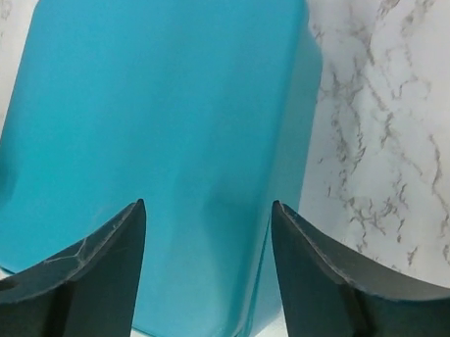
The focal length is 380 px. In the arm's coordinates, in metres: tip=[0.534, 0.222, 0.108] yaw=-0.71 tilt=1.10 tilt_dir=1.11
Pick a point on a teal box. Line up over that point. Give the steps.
Teal box: pixel (167, 90)
Where the gripper would land: (231, 214)
Error right in the picture ≈ -0.033 m
Error up in the picture ≈ 0.064 m
Picture right, in the arm's axes = (cos(yaw), sin(yaw)) = (cos(-0.71), sin(-0.71)) = (0.758, -0.652)
Picture up, in the arm's axes = (-sin(yaw), cos(yaw)) = (0.652, 0.758)
Move = error right × picture right + error up × picture up = -0.033 × (0.758, -0.652) + 0.064 × (0.652, 0.758) = (0.017, 0.070) m
Goal = tip + move = (0.534, 0.222) + (0.017, 0.070) = (0.551, 0.292) m
Distance to move = √(0.017² + 0.070²) = 0.072 m
Lined up to begin with (within 0.02 m)? 0.072 ≥ 0.02, so no
